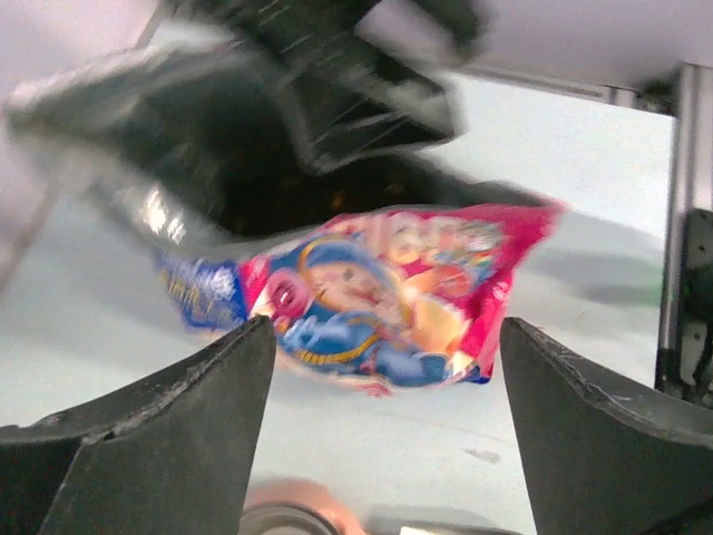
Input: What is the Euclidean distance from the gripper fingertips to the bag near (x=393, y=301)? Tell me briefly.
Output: Something like 14.6 cm.
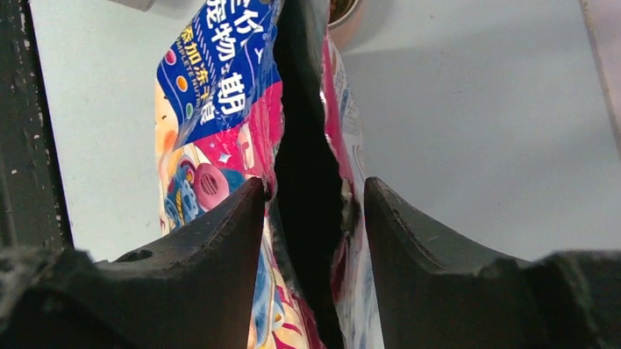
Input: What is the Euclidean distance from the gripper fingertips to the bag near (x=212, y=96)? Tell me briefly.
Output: Something like 8.9 cm.
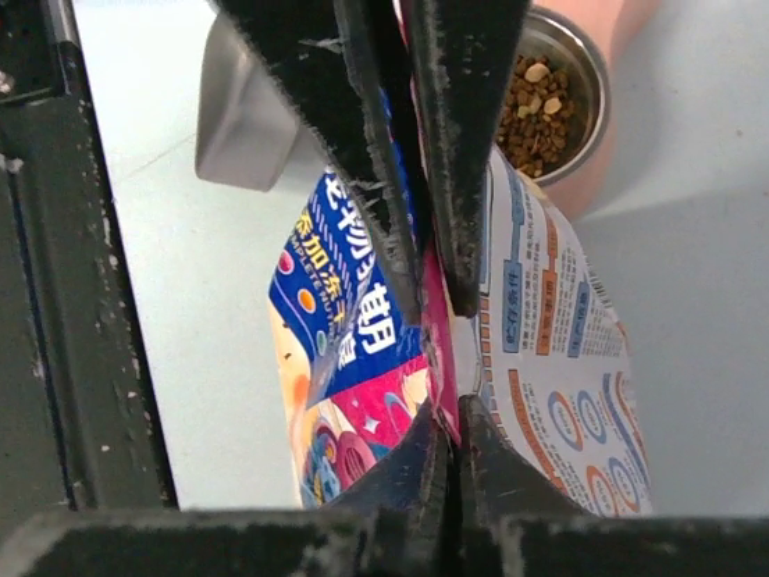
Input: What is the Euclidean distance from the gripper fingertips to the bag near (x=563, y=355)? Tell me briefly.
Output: Something like 10.2 cm.
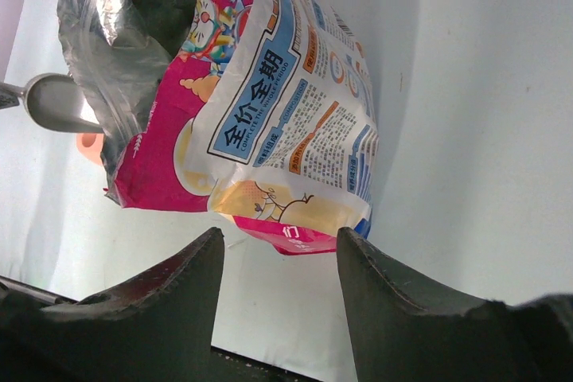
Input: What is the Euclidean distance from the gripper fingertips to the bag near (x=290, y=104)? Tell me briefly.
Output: Something like 11.5 cm.
